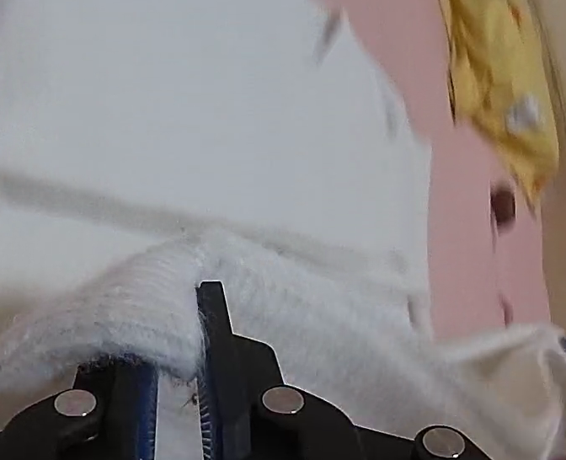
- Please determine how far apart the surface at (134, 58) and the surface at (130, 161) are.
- about 6.3 cm
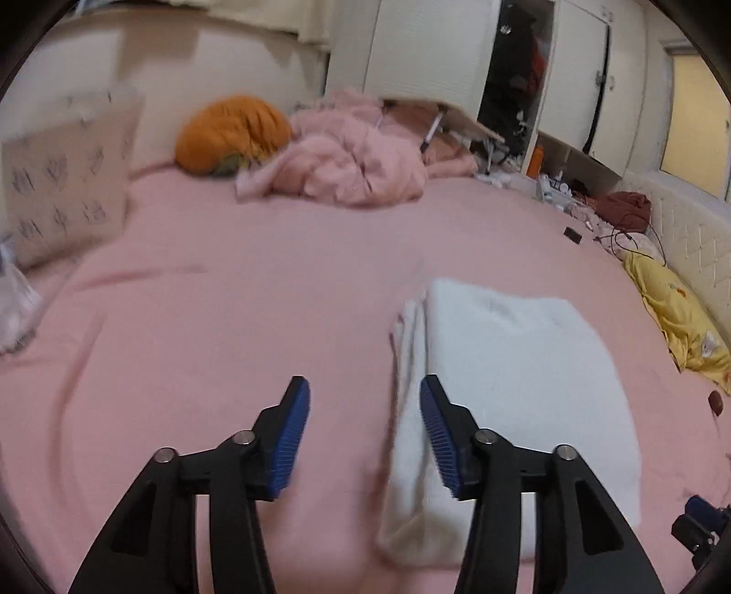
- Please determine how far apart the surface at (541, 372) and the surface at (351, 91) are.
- about 127.2 cm
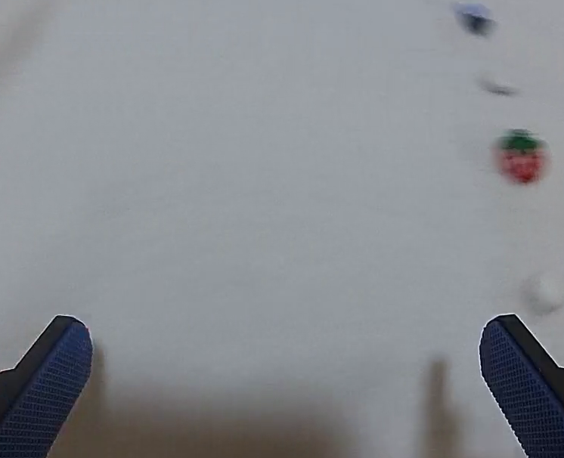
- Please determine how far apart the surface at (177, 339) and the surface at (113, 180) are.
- about 5.7 cm
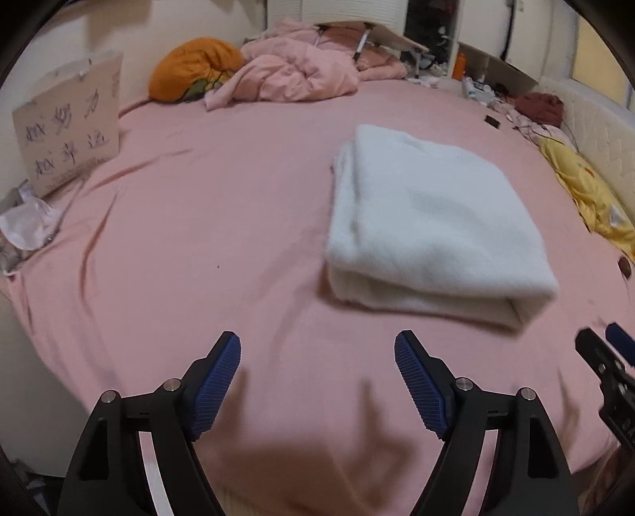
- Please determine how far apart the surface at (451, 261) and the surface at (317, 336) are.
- about 11.8 cm
